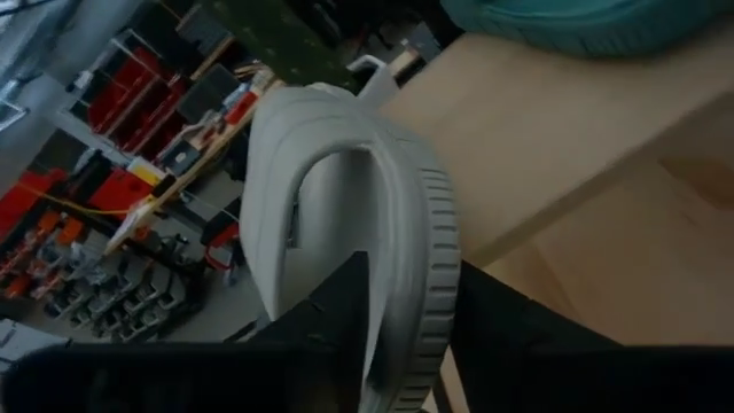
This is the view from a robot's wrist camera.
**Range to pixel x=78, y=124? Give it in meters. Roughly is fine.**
4.55 m

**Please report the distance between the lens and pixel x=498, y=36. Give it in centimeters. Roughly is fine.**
26 cm

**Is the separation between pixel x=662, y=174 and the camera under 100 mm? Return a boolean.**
False

